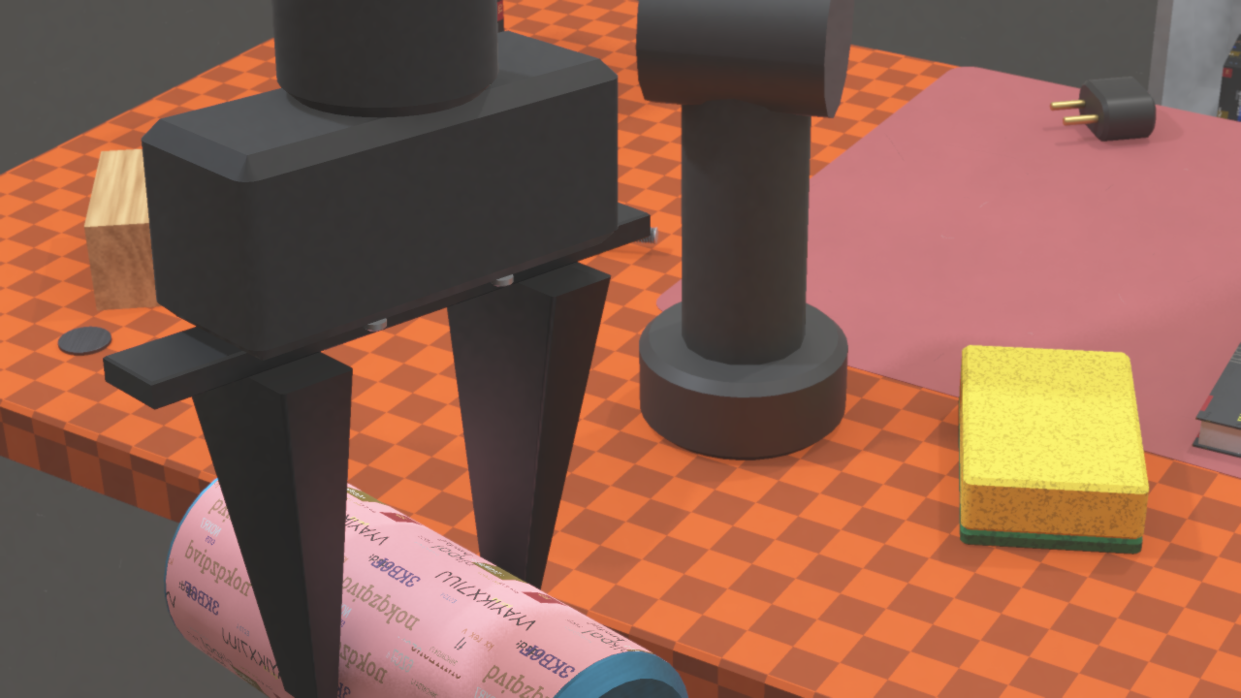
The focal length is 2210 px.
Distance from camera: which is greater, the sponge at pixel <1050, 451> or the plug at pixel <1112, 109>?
plug

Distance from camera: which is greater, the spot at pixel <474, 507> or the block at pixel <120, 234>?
block at pixel <120, 234>

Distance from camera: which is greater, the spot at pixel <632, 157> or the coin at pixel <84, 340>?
spot at pixel <632, 157>

